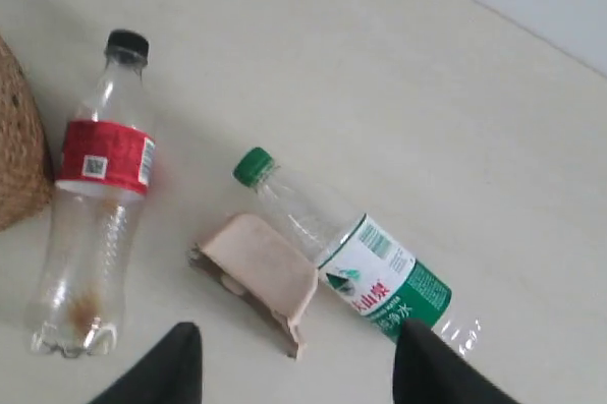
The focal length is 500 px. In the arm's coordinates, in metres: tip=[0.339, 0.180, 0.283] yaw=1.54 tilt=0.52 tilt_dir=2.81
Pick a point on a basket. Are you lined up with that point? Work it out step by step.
Basket: at (15, 167)
Spot straight below the gripper: (233, 312)
Offset right in the image ≈ -0.139 m
Offset up in the image ≈ 0.090 m
Image right, in the arm's axes = (cos(yaw), sin(yaw)) = (cos(1.54), sin(1.54)) = (0.031, 1.000)
Image up, in the arm's axes = (-sin(yaw), cos(yaw)) = (-1.000, 0.031)
Move = offset right × image right + offset up × image up = -0.139 × (0.031, 1.000) + 0.090 × (-1.000, 0.031) = (-0.094, -0.136) m
Target = tip + move = (0.339, 0.180) + (-0.094, -0.136) = (0.245, 0.044) m
Distance to move = √((-0.094)² + (-0.136)²) = 0.165 m
Lined up (within 0.02 m)? 0.165 ≥ 0.02, so no
